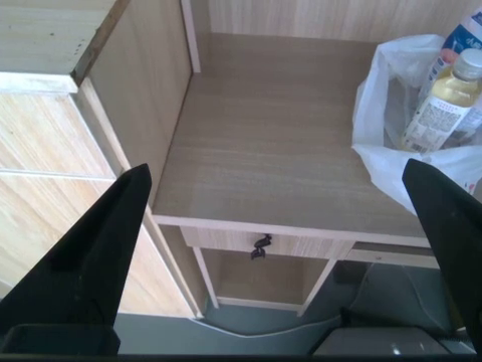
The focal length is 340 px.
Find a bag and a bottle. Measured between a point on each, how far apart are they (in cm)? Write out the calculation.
Bag: at (404, 55), depth ≈ 59.0 cm
Bottle: at (444, 107), depth ≈ 46.9 cm
Gap across the image ≈ 12.1 cm
Depth gap = 59.0 - 46.9 = 12.1 cm
Total distance = sqrt(gap across the image^2 + depth gap^2) = sqrt(12.1^2 + 12.1^2) = 17.1 cm
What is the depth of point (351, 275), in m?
1.180
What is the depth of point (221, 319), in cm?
110.1
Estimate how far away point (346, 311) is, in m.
1.112
